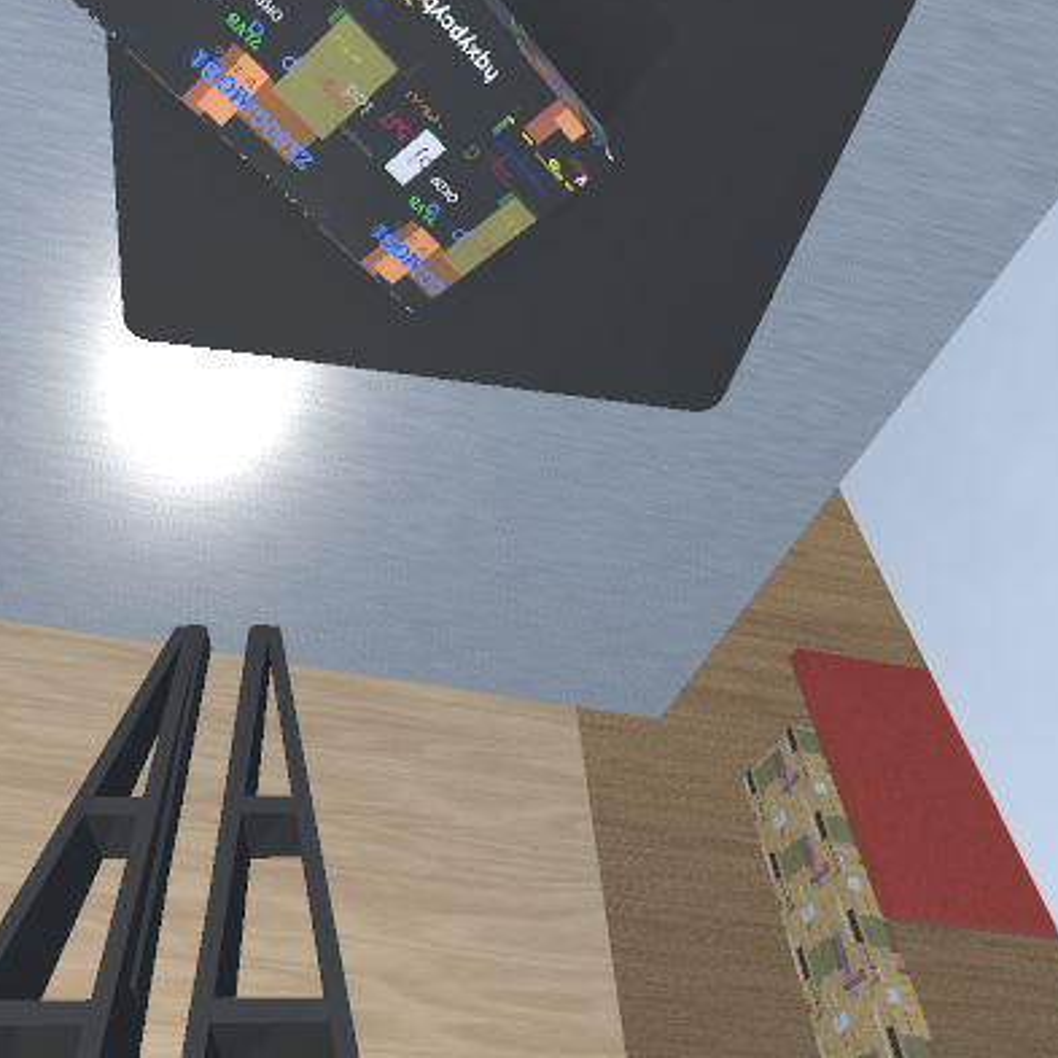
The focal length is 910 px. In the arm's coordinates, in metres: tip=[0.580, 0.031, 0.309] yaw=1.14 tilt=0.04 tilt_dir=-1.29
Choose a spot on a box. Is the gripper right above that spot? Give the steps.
Box: pixel (329, 30)
Where the gripper would land: (346, 43)
Gap right in the image ≈ -0.005 m
Gap up in the image ≈ 0.004 m
Image right, in the arm's axes = (cos(yaw), sin(yaw)) = (cos(1.14), sin(1.14)) = (0.418, 0.909)
Image up, in the arm's axes = (-sin(yaw), cos(yaw)) = (-0.909, 0.418)
Move = gap right × image right + gap up × image up = -0.005 × (0.418, 0.909) + 0.004 × (-0.909, 0.418) = (-0.006, -0.003) m
New position = tip + move = (0.580, 0.031) + (-0.006, -0.003) = (0.574, 0.028) m
Distance to move = √((-0.006)² + (-0.003)²) = 0.007 m
Lined up (within 0.02 m)? 0.007 < 0.02, so yes
